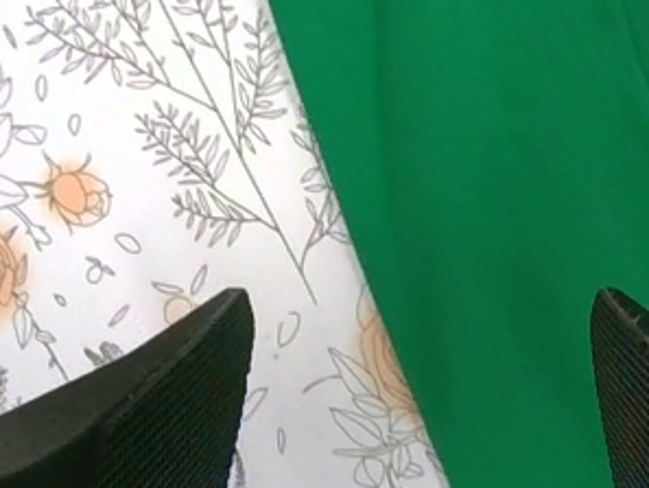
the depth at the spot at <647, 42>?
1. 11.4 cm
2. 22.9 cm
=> 2
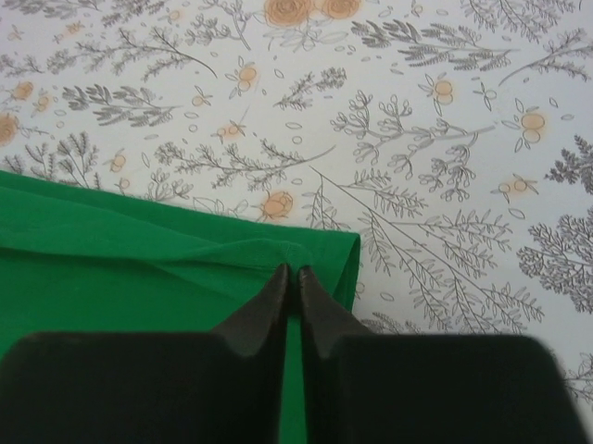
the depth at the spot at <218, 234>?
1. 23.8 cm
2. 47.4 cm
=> 1
